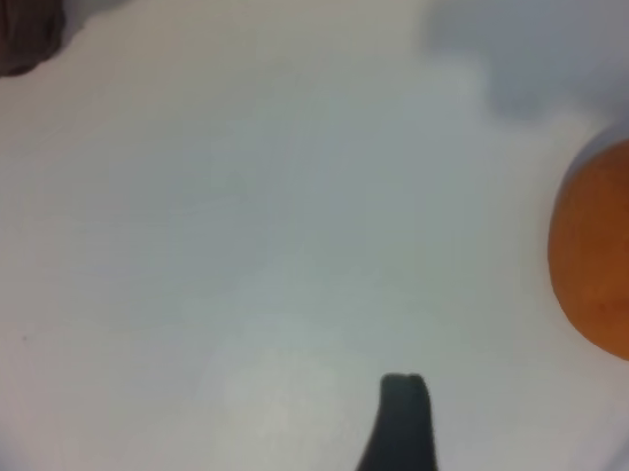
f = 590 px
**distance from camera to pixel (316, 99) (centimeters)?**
24.0 centimeters

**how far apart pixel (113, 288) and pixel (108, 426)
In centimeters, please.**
6.0 centimeters

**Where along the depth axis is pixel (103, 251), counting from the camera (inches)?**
10.1 inches

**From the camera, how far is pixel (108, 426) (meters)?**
0.258 meters

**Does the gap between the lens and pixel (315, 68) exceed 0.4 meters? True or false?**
false

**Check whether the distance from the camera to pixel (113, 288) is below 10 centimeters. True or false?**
false

